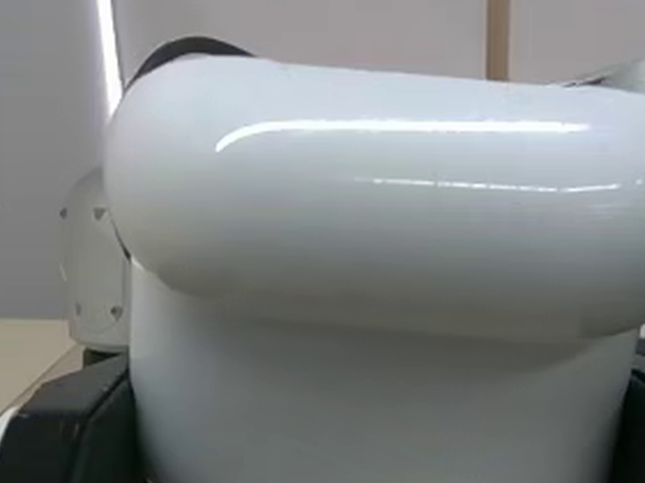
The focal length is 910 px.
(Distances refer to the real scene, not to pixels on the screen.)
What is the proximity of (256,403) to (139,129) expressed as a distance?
0.029 metres

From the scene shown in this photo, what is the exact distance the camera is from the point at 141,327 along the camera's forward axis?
3.58 inches

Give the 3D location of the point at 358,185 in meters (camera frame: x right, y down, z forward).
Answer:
(0.003, -0.004, 0.075)

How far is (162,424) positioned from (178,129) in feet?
0.105

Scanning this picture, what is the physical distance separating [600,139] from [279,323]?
0.107ft

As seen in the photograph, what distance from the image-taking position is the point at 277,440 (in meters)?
0.090

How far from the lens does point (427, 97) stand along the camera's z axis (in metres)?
0.079

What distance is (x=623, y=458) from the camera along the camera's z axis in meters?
0.096

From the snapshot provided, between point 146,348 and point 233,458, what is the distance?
1.4cm

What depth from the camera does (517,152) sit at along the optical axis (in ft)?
0.249

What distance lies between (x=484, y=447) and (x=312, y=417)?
17mm

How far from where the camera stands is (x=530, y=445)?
0.088 meters

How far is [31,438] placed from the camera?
77mm

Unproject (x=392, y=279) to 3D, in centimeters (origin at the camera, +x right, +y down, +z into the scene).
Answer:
(0.6, 0.3, 7.7)

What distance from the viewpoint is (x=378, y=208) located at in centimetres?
7.5

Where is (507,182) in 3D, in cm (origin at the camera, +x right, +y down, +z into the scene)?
(1.5, -0.5, 7.5)

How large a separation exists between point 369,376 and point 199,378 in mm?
17

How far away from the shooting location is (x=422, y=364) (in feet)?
0.285
